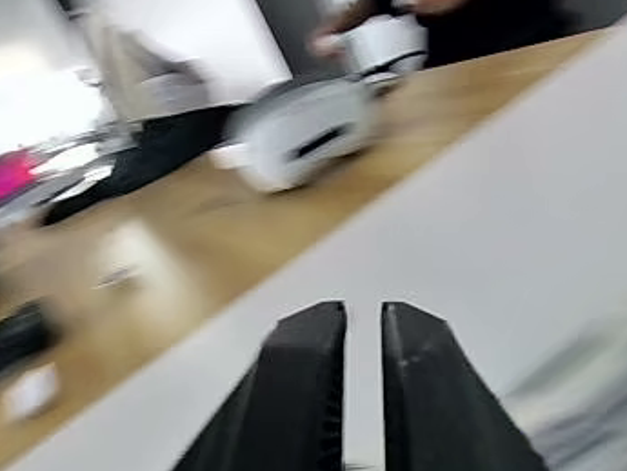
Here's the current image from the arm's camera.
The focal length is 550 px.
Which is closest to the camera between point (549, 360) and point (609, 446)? point (609, 446)
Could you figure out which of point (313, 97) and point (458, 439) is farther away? point (313, 97)
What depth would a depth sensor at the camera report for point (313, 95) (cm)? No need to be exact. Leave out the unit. 73
